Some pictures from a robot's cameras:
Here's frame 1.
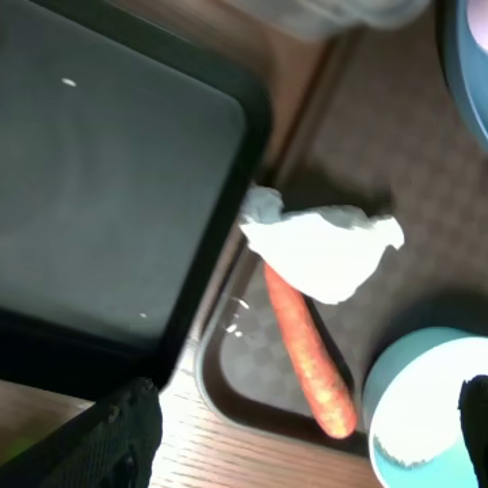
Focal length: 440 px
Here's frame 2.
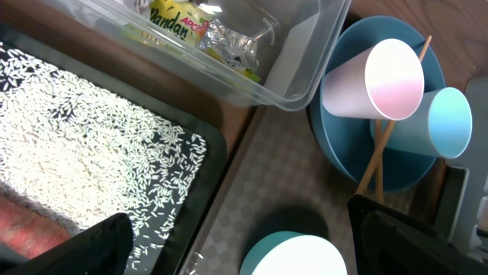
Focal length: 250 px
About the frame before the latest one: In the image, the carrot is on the right.
